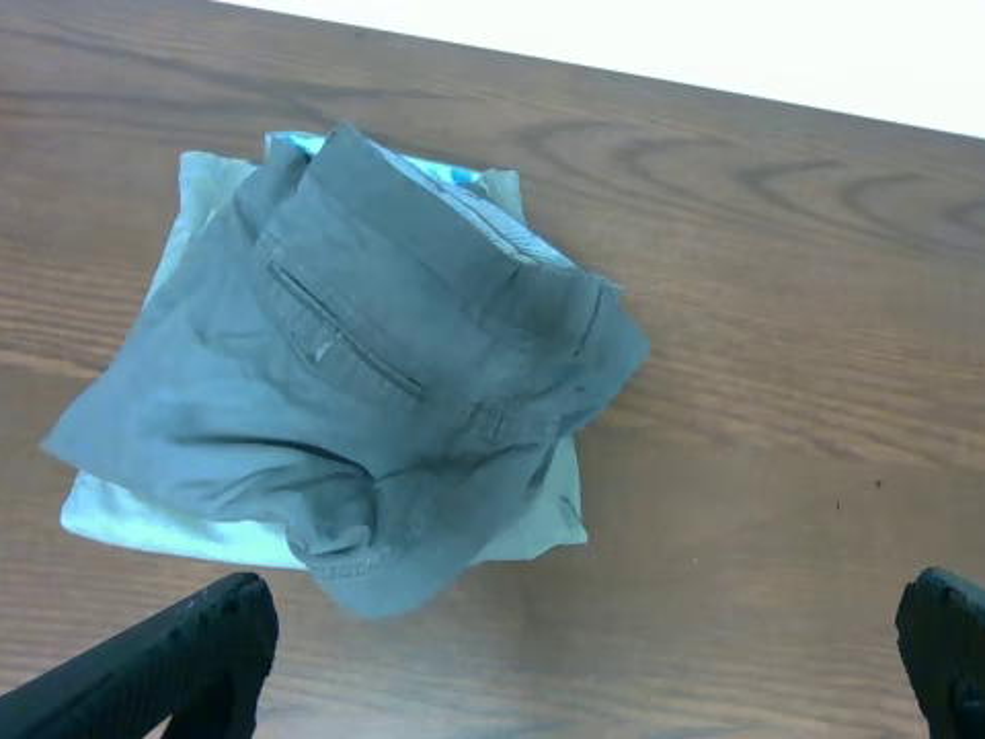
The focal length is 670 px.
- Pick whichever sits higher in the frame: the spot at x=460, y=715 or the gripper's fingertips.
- In the frame, the gripper's fingertips appear higher than the spot at x=460, y=715.
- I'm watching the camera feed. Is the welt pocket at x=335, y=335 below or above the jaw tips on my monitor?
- In the camera image, the welt pocket at x=335, y=335 is above the jaw tips.
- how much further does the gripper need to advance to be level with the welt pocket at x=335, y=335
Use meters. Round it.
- 0.28 m from the fingertips.
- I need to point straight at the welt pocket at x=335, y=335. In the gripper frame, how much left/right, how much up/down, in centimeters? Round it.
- Aligning the claw with the welt pocket at x=335, y=335 in the gripper's own frame takes 15 cm to the left and 8 cm down.
